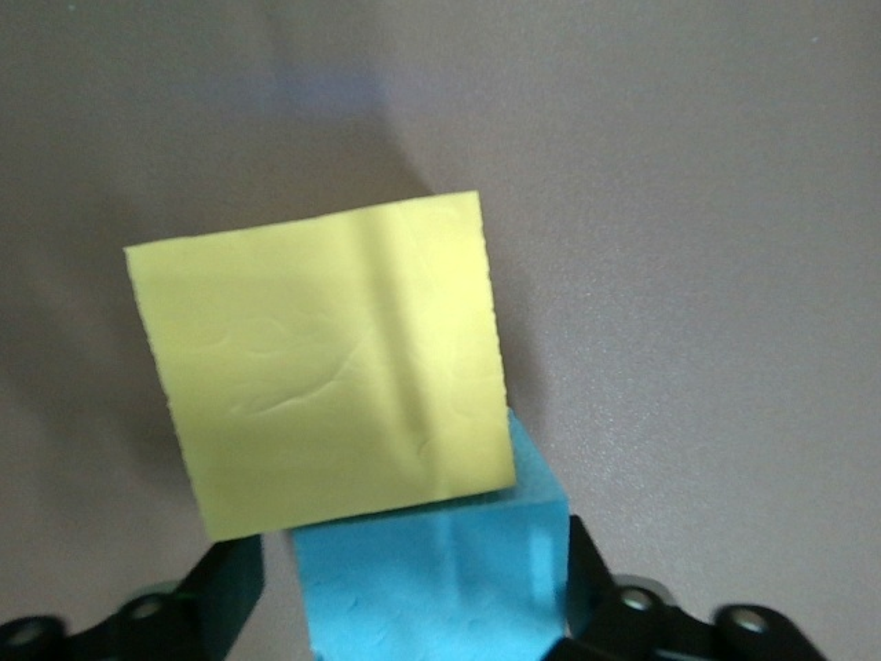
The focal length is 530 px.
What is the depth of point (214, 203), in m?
0.154
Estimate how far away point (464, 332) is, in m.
0.103
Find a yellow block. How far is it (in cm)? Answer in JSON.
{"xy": [325, 347], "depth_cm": 10.0}
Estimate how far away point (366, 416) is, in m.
0.104
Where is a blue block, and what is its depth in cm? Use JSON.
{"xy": [457, 579], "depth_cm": 11.6}
